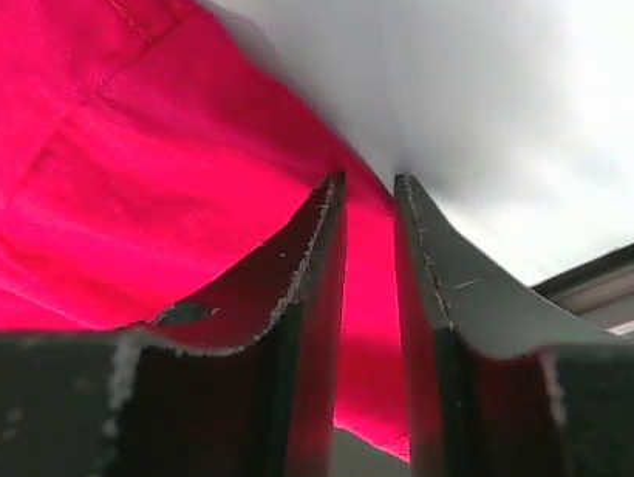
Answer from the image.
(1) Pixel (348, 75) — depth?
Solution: about 13.7 cm
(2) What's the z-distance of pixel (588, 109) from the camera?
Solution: about 13.0 cm
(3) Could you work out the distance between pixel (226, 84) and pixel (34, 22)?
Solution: about 5.0 cm
